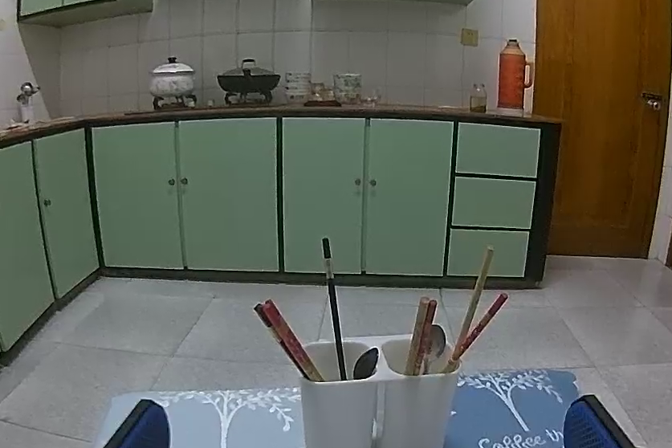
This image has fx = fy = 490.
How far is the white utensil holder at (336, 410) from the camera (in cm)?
45.1
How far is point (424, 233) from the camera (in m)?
2.13
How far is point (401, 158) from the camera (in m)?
2.02
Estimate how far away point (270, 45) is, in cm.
234.4
